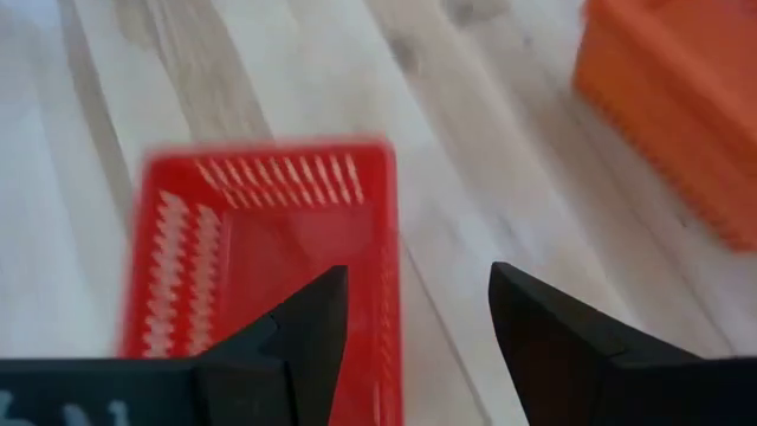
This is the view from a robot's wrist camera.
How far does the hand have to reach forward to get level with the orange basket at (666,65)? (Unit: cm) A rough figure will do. 8 cm.
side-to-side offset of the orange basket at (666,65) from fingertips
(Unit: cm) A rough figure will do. Right 11 cm.
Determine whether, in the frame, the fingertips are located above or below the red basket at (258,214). Below.
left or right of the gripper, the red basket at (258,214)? Left.
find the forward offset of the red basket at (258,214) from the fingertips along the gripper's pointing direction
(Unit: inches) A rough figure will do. 5 in.
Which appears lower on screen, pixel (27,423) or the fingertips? Pixel (27,423).
